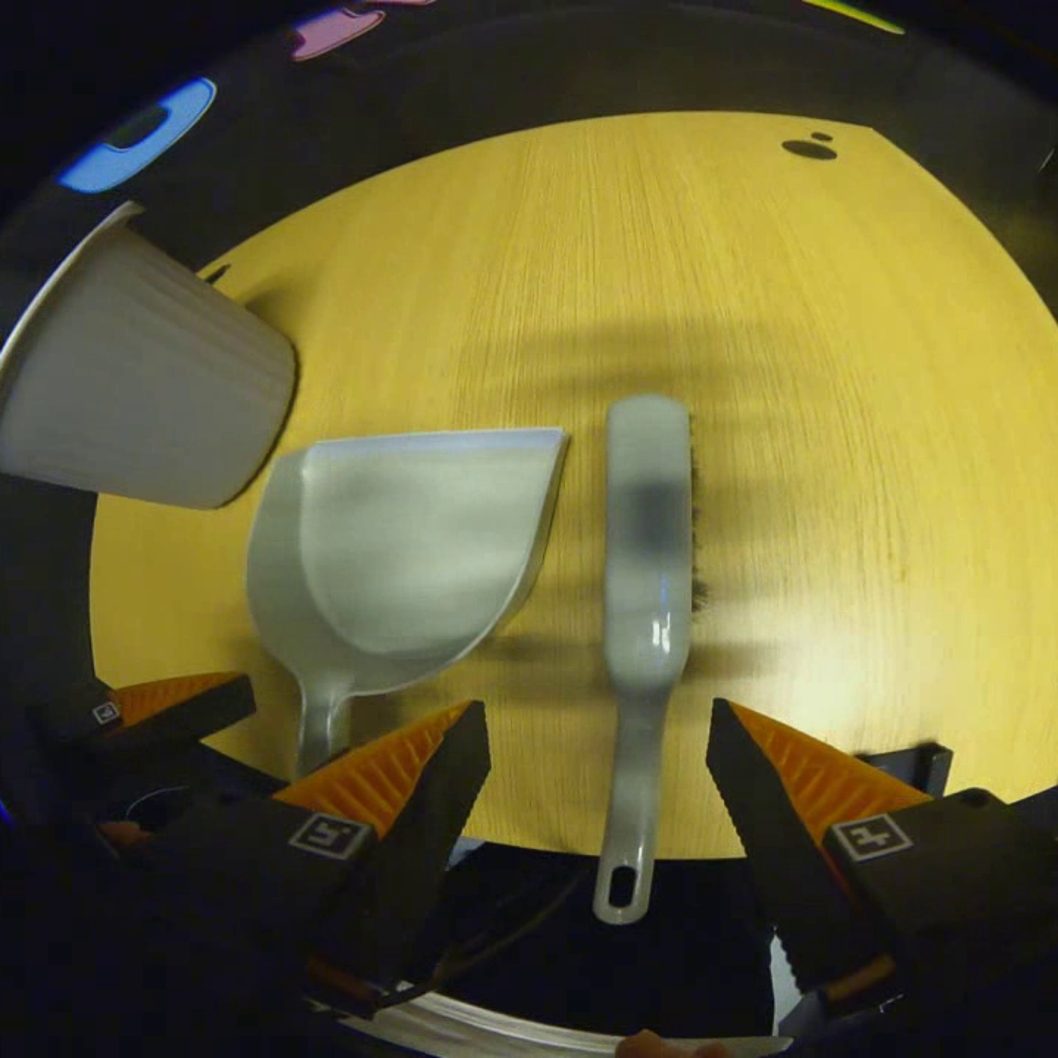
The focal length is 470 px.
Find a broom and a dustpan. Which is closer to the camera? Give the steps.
Broom: pixel (649, 545), depth ~ 19.1 cm
Dustpan: pixel (399, 552), depth ~ 25.1 cm
Depths: 19.1 < 25.1
Closer: broom
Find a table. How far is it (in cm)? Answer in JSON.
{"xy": [898, 440], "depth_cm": 21.0}
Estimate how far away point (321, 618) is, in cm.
24.9
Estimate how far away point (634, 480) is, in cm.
19.8
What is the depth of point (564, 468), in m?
0.24
